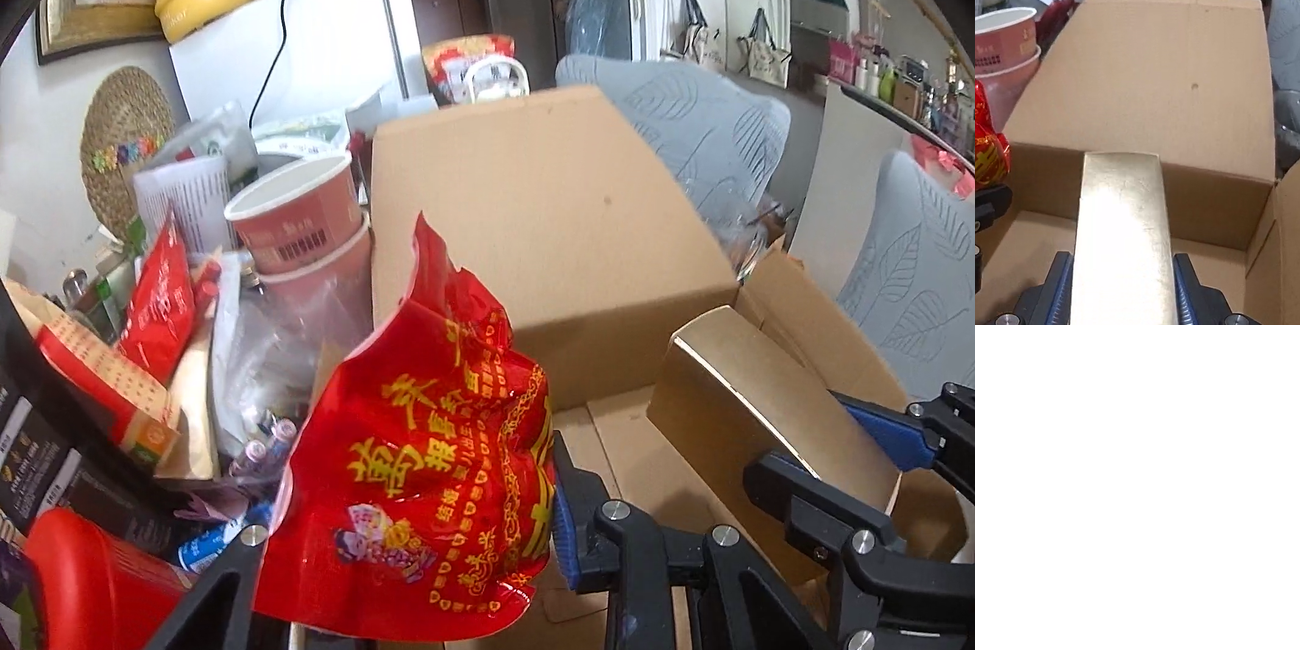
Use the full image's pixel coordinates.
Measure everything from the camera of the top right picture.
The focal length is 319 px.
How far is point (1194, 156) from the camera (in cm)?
22.9
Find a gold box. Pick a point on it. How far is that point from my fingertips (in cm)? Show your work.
Where the fingertips would meet: pixel (1125, 263), depth ≈ 12.9 cm
Gold box: pixel (1123, 263), depth ≈ 10.6 cm
Ahead = object depth - fingertip depth = 10.6 - 12.9 = -2.3 cm
Right of the fingertips ≈ -0.1 cm
Down from the fingertips ≈ -0.7 cm
Straight-line distance = √(ahead² + right² + down²) = √((-2.3)² + (-0.1)² + (-0.7)²) = 2.4 cm
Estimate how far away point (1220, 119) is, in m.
0.240
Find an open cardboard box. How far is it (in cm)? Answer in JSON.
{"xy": [1155, 113], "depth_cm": 25.1}
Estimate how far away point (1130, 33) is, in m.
0.303
